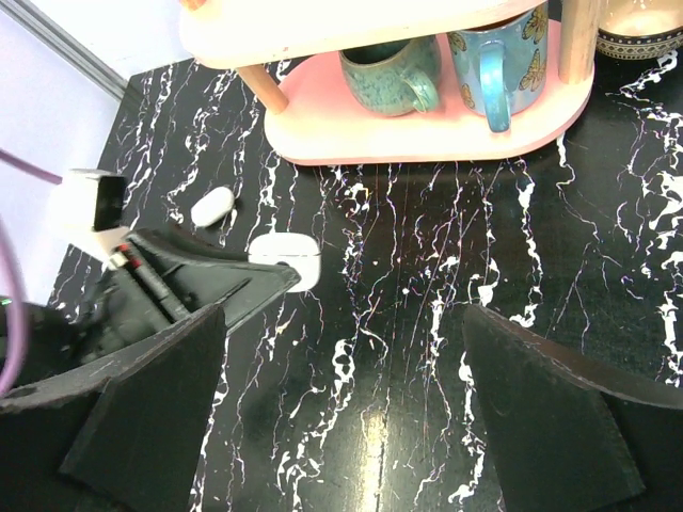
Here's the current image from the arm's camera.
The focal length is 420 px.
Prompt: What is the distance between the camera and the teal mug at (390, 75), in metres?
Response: Depth: 0.417 m.

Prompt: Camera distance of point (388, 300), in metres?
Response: Estimated at 0.442 m.

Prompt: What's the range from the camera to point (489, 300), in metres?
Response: Its depth is about 0.401 m.

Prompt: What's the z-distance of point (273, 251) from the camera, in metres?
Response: That's 0.331 m.

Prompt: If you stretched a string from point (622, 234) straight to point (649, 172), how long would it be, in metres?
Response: Around 0.067 m, point to point.

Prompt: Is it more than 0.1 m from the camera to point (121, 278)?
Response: Yes

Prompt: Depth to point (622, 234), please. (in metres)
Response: I'd estimate 0.374 m.

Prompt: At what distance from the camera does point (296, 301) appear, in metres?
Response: It's 0.487 m away.

